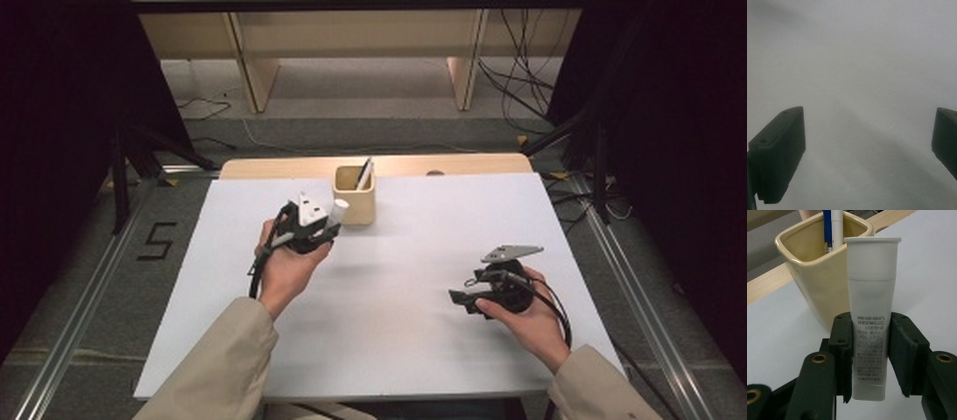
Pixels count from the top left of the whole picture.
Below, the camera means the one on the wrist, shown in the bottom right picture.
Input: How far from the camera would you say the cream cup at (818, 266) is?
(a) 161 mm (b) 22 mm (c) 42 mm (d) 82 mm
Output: a
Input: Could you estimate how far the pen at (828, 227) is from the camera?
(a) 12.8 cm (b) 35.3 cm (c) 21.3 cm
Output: c
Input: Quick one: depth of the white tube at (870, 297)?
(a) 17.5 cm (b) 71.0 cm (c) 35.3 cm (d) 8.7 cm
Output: d
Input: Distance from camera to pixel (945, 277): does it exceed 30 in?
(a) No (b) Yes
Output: a
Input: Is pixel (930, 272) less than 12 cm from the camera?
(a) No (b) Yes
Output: a
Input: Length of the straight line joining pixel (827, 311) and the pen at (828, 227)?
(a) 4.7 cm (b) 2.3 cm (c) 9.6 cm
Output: c
